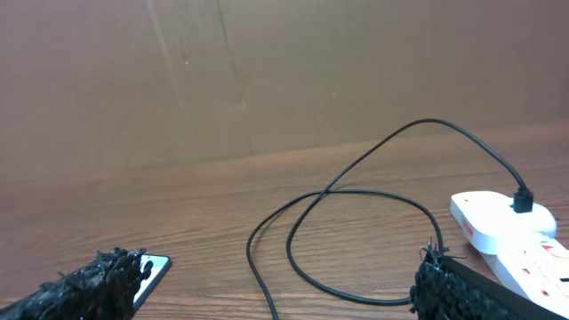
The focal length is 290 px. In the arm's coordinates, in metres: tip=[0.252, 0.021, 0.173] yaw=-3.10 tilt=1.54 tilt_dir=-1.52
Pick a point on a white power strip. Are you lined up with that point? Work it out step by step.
White power strip: pixel (510, 236)
Going straight down, the gripper lands: below the image
Gap right in the image ≈ 0.188 m
Gap up in the image ≈ 0.136 m
Image right, in the arm's axes = (cos(yaw), sin(yaw)) = (cos(-3.10), sin(-3.10)) = (-0.999, -0.042)
Image up, in the arm's axes = (-sin(yaw), cos(yaw)) = (0.042, -0.999)
Move = gap right × image right + gap up × image up = 0.188 × (-0.999, -0.042) + 0.136 × (0.042, -0.999) = (-0.182, -0.144) m
Target = tip + move = (0.252, 0.021) + (-0.182, -0.144) = (0.070, -0.123) m
Length of the move = √((-0.182)² + (-0.144)²) = 0.232 m
Lined up (within 0.02 m)? 0.232 ≥ 0.02, so no
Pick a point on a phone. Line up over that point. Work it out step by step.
Phone: pixel (161, 260)
Going straight down, the gripper lands: below the image
Gap right in the image ≈ -0.195 m
Gap up in the image ≈ 0.210 m
Image right, in the arm's axes = (cos(yaw), sin(yaw)) = (cos(-3.10), sin(-3.10)) = (-0.999, -0.042)
Image up, in the arm's axes = (-sin(yaw), cos(yaw)) = (0.042, -0.999)
Move = gap right × image right + gap up × image up = -0.195 × (-0.999, -0.042) + 0.210 × (0.042, -0.999) = (0.204, -0.202) m
Target = tip + move = (0.252, 0.021) + (0.204, -0.202) = (0.456, -0.181) m
Length of the move = √(0.204² + (-0.202)²) = 0.287 m
Lined up before moving (within 0.02 m)? 0.287 ≥ 0.02, so no
